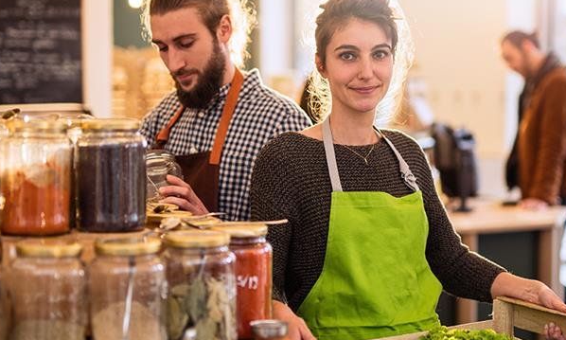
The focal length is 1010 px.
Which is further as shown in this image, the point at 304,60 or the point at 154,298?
the point at 304,60

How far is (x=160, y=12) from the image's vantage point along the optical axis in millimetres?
2937

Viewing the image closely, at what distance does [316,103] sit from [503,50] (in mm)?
4136

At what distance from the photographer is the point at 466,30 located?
914 centimetres

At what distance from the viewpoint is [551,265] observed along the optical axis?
5264mm

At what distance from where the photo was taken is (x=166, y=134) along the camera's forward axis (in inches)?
125

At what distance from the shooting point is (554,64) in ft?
21.2

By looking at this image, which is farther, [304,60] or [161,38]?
[304,60]

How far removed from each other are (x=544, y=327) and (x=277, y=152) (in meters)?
0.74

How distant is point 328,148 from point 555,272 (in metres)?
3.20

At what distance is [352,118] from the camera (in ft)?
8.06

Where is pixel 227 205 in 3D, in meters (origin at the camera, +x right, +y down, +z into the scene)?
(-0.16, 0.10, 2.92)

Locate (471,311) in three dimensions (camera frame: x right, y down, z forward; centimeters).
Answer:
(92, 69, 489)

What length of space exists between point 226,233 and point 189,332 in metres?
0.17

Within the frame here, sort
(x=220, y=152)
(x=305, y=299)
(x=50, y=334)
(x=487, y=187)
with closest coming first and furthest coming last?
(x=50, y=334) → (x=305, y=299) → (x=220, y=152) → (x=487, y=187)

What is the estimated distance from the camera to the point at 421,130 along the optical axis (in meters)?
7.34

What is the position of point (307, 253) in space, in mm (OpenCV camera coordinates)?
(57, 196, 2361)

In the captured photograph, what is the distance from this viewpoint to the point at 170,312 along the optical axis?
1.56m

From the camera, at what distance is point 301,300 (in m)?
2.38

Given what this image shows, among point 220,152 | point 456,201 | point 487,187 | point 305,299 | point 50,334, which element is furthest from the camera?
point 487,187

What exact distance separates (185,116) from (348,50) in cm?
88

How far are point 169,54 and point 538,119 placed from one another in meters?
3.96

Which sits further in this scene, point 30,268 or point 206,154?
point 206,154
